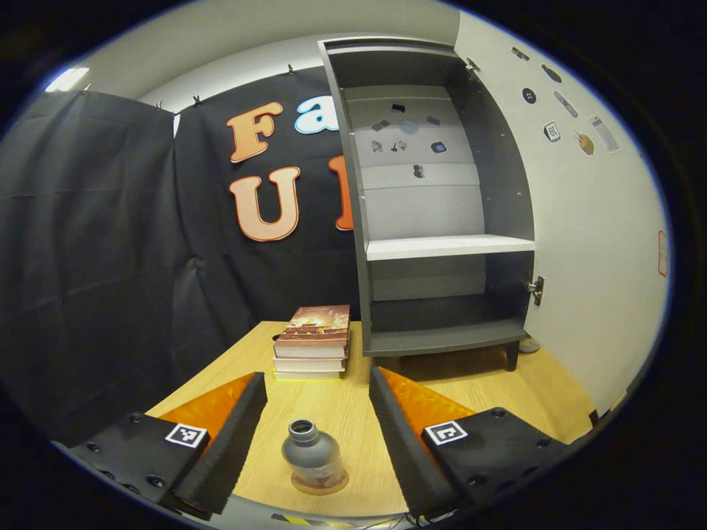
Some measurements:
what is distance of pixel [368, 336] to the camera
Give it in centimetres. 43.2 centimetres.
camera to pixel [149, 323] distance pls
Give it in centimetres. 62.2 centimetres.
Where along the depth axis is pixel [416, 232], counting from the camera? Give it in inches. 26.8 inches.
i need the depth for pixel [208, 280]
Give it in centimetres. 89.5 centimetres.
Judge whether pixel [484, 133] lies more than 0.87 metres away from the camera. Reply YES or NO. NO.
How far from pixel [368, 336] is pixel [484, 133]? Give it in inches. 26.2 inches.
